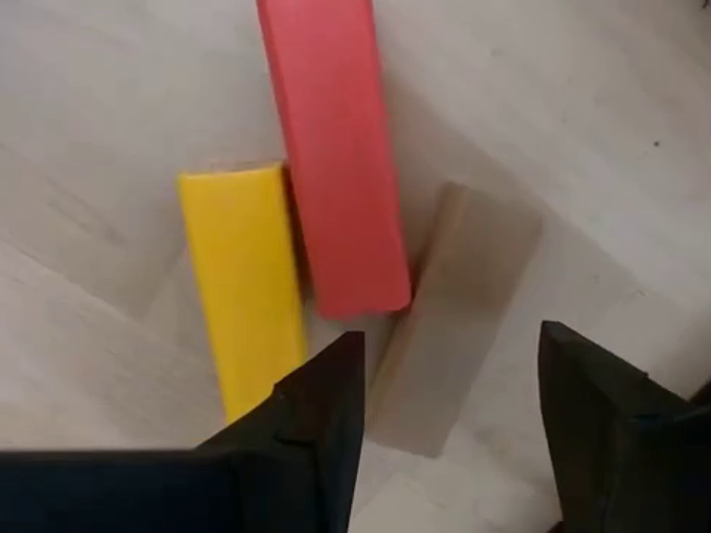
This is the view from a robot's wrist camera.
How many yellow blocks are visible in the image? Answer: One yellow block.
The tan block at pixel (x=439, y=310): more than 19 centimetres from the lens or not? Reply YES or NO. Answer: NO
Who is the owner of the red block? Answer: The photo cannot show that.
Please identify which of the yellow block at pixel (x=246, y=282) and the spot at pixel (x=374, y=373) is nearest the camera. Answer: yellow block at pixel (x=246, y=282)
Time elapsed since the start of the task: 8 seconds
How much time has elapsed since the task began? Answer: A total of 8 seconds has elapsed.
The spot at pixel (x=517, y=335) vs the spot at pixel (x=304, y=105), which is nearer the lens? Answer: spot at pixel (x=304, y=105)
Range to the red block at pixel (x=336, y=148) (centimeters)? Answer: 10.6
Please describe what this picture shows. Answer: The picture shows a red block, a yellow block and a tan block on a pale wood-like surface, with the dark fingers of a gripper at the lower edge.
